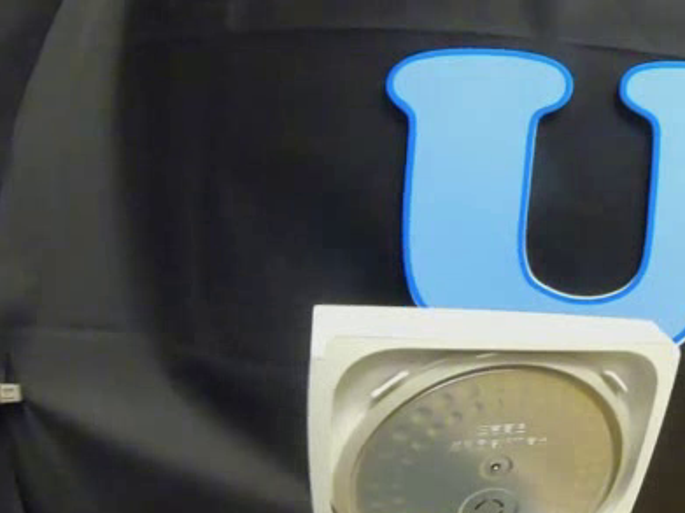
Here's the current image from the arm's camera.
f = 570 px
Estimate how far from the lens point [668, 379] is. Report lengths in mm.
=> ~325 mm.
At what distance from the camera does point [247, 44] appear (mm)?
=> ~580 mm.
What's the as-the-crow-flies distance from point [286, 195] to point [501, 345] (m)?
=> ~0.335 m.
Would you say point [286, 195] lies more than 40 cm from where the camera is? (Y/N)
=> Y.
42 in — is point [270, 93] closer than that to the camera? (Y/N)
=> Y.
